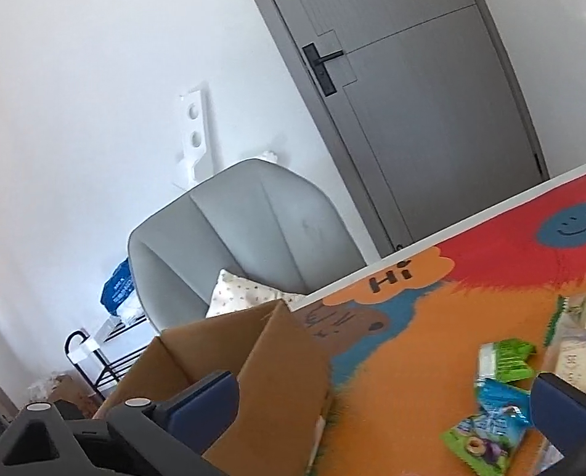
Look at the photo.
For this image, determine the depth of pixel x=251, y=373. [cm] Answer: 28.5 cm
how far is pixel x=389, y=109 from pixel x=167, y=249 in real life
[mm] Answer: 1220 mm
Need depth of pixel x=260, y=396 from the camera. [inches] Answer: 11.1 in
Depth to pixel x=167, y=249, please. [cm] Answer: 95.2 cm
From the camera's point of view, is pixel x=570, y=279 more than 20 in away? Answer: No
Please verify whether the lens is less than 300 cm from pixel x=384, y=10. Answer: Yes
